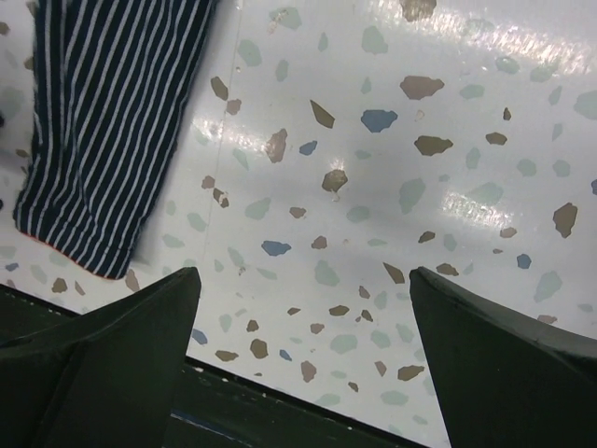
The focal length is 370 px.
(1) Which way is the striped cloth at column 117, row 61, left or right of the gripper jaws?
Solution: left
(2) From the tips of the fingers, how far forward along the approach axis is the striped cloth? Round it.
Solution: 12 cm
